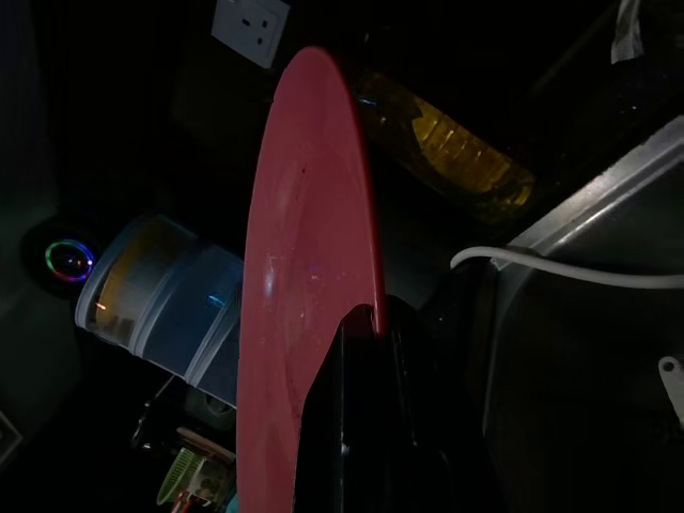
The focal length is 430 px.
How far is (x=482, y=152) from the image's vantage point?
1.428ft

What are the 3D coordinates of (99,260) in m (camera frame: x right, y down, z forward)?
(-0.380, 0.019, 0.678)

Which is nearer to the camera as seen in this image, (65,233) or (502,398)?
(502,398)

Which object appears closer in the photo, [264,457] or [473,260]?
[264,457]

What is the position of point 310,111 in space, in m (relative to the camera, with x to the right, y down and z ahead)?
(-0.013, -0.053, 0.169)

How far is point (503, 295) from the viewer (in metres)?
0.443

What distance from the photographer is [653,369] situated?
38.8cm

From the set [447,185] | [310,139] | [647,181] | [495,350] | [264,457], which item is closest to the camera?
[310,139]

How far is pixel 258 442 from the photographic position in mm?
220

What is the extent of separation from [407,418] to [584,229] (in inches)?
15.01

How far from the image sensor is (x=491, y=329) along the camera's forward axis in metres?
0.425

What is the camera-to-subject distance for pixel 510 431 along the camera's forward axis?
35.7 cm

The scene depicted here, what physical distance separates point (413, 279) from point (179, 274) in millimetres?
378

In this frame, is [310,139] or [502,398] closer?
[310,139]

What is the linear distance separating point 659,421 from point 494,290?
176 mm

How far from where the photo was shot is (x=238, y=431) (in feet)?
0.809

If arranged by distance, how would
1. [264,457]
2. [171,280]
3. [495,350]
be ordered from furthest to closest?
[171,280] > [495,350] > [264,457]

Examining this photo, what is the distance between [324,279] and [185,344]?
0.563 meters

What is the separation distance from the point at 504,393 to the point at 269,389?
0.241 meters

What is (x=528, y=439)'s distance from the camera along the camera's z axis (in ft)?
1.177

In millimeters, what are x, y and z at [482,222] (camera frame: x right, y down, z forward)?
(159, -29, 496)

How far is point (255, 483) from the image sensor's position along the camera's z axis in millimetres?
213

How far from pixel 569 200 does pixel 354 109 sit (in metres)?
0.351
